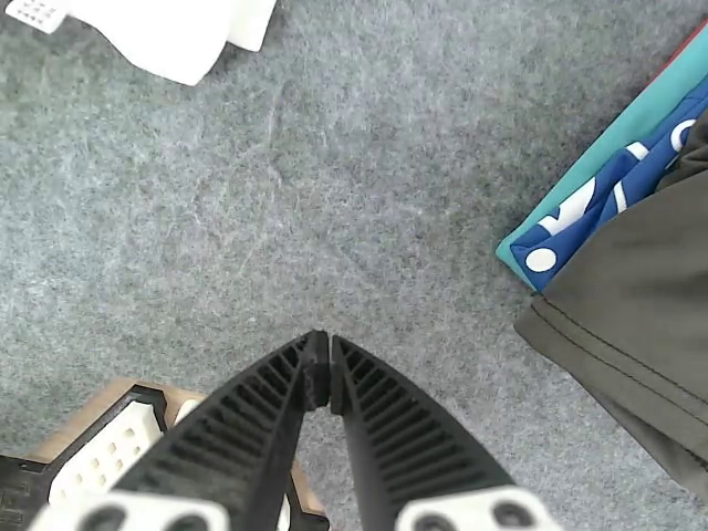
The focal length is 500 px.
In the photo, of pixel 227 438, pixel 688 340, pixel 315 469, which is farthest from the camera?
pixel 315 469

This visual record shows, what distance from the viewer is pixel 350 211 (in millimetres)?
224

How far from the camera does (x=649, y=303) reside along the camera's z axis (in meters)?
0.186

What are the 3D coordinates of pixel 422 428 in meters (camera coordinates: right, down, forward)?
(0.014, 0.032, 0.097)

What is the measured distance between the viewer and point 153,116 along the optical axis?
0.679 feet

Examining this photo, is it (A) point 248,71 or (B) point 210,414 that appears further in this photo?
(A) point 248,71

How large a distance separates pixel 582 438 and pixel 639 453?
36 mm

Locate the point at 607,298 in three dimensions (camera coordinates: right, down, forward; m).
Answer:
(0.096, 0.014, 0.188)

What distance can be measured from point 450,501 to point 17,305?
0.713 ft

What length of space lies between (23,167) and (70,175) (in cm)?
1.8

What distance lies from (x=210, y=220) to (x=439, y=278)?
0.107m

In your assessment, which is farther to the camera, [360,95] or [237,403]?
[360,95]

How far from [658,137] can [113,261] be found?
0.760ft

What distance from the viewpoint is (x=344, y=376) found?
11.7 cm

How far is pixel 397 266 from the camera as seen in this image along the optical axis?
232mm

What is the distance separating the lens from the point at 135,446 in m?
0.223

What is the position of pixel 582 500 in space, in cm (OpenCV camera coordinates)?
(12.7, 13.1, 27.5)

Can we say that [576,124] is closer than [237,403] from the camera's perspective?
No

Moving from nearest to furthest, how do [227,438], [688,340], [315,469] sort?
1. [227,438]
2. [688,340]
3. [315,469]

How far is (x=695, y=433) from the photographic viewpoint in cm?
19.0

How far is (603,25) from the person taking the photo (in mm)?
216

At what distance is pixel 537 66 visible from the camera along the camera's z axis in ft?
0.713

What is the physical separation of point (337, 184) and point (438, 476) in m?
0.154
